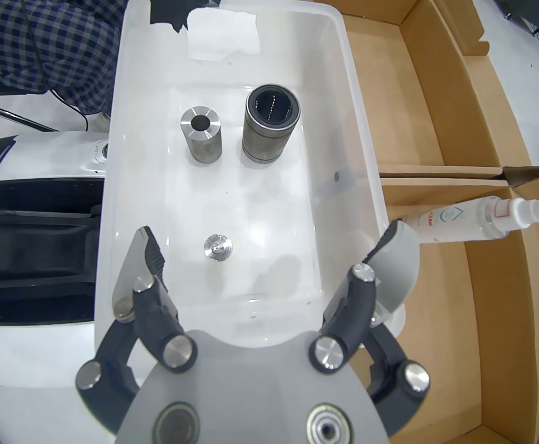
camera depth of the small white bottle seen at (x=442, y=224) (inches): 8
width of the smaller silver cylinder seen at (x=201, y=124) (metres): 0.04
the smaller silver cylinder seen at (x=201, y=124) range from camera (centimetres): 20
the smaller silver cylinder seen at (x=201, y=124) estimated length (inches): 2
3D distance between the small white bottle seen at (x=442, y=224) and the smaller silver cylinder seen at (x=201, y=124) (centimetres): 27
